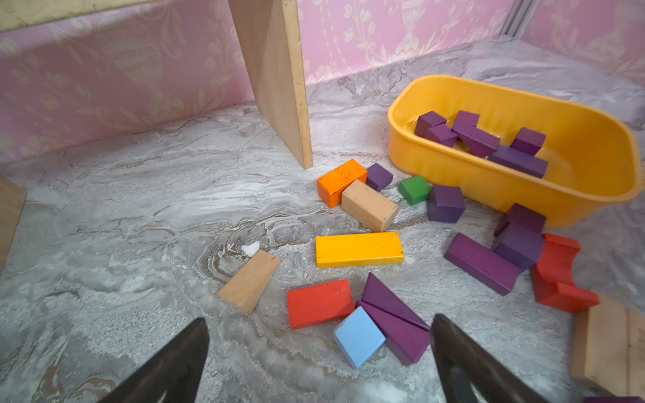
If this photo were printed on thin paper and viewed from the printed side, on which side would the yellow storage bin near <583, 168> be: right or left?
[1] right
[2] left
1
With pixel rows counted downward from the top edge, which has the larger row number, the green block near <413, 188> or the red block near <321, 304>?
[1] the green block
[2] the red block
2
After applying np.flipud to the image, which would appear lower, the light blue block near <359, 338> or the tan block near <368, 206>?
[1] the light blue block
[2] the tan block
2
